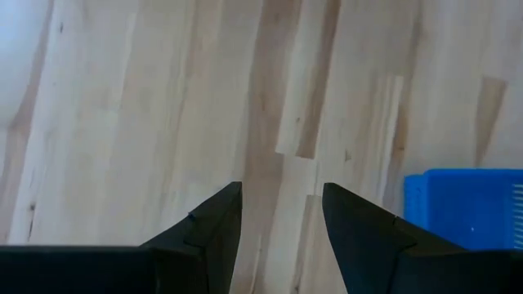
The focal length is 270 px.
(1) For alignment with the blue basket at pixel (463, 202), how should the TCP move sideways and vertically in the tool frame, in inches? Answer in a sentence.
Solution: In the plane at right angles to the fingers, the tool must move to align with the blue basket by 8.9 inches to the right and 4.3 inches down.
(2) Quick check: fingertips to the blue basket, along the approach axis, how far, in inches? Answer in a sentence.
Solution: The blue basket lies ahead of the gripper tips, along the gripper axis, by 6.8 inches.
